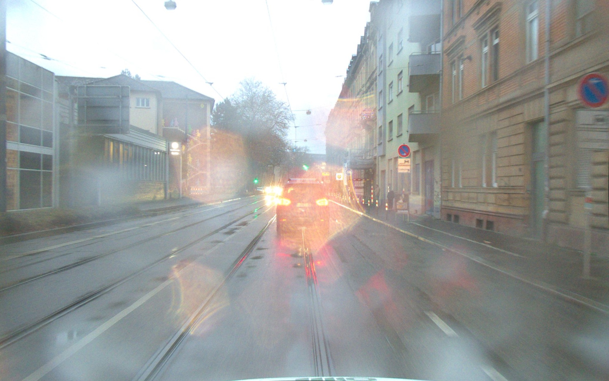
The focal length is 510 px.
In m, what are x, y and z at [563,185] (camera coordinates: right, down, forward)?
(4.49, -0.03, 9.05)

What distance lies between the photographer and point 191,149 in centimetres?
7775

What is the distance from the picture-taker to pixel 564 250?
8915mm

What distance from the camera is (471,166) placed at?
2054 centimetres

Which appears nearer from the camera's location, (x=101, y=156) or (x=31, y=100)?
(x=31, y=100)

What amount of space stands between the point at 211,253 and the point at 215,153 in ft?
214

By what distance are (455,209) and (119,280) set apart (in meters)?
17.0

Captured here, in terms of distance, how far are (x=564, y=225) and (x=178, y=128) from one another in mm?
73114

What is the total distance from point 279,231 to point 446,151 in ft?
35.4

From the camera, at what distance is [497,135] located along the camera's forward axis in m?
18.2

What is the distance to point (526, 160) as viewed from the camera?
9229mm

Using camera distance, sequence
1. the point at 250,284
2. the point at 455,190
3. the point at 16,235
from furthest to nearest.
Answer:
the point at 455,190
the point at 16,235
the point at 250,284

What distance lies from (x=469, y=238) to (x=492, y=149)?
15.0 ft

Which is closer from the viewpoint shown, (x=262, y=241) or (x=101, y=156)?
(x=262, y=241)

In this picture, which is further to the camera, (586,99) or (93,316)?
(586,99)

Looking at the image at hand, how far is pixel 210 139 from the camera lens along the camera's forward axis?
257 feet

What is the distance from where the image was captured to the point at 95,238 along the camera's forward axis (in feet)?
51.9

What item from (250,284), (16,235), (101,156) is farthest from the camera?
(101,156)

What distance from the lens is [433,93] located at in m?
28.0

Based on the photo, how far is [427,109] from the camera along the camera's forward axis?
24.6 metres

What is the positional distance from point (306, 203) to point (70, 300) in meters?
10.3

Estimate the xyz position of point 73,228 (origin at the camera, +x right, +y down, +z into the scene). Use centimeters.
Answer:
(-832, 139, 1803)

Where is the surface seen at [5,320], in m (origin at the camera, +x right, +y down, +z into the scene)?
(-3.49, 1.45, 5.87)
